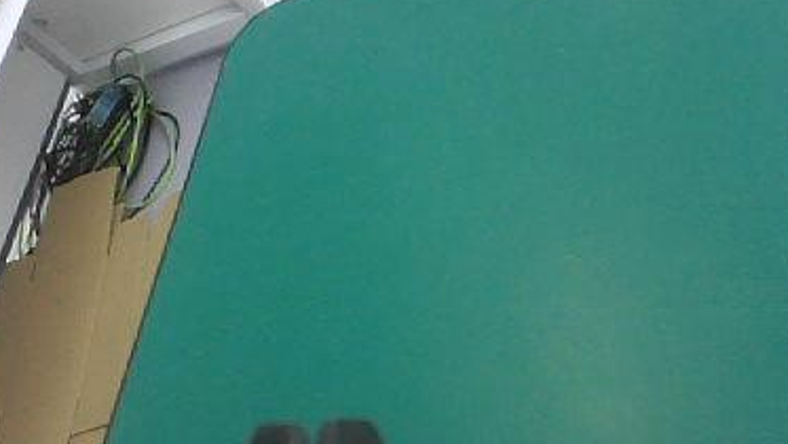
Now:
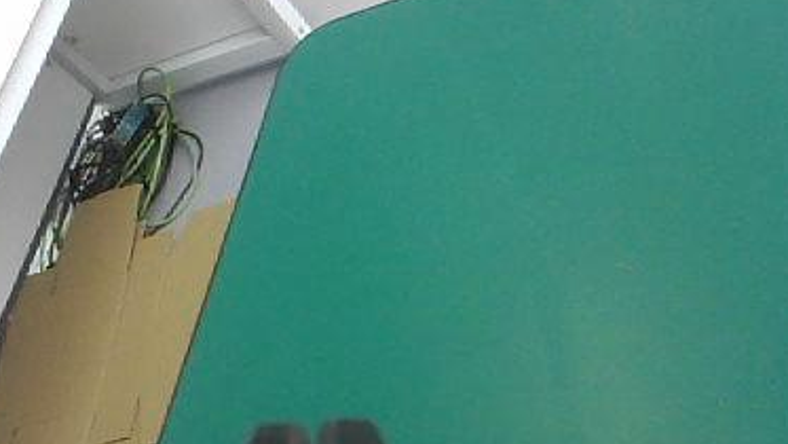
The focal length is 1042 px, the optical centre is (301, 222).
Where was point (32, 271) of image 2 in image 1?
[11, 258]
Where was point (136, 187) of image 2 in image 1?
[113, 169]
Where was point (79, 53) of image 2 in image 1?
[49, 36]
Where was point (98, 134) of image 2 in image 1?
[73, 117]
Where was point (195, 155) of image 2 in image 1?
[171, 136]
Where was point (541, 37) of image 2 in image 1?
[484, 11]
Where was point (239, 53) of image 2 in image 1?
[212, 31]
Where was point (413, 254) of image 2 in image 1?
[354, 244]
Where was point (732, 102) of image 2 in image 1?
[675, 76]
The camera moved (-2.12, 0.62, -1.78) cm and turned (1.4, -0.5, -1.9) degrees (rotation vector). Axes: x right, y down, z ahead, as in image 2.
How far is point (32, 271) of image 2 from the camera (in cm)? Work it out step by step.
In image 1: (11, 258)
Lens distortion: small
Corrected for the turn = (11, 258) rotated by (-1.4, 0.5, 1.9) degrees = (19, 274)
Parallax in x = 19 - 32 = -13 px
Pixels from centre = 19 - 301 = -282 px
Depth = (focal length * move right - pixels from centre * move ahead) / parallax = (1042 * (-2.12) - (-282) * (-1.78)) / (-13) = (-2209.04 - 501.96) / (-13) = -2711 / (-13) = 208.5 cm
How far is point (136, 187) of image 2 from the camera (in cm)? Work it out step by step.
In image 1: (113, 169)
Lens distortion: small
Corrected for the turn = (113, 169) rotated by (-1.4, 0.5, 1.9) degrees = (124, 189)
Parallax in x = 124 - 136 = -12 px
Pixels from centre = 124 - 301 = -177 px
Depth = (focal length * move right - pixels from centre * move ahead) / parallax = (1042 * (-2.12) - (-177) * (-1.78)) / (-12) = (-2209.04 - 315.06) / (-12) = -2524.1 / (-12) = 210.3 cm
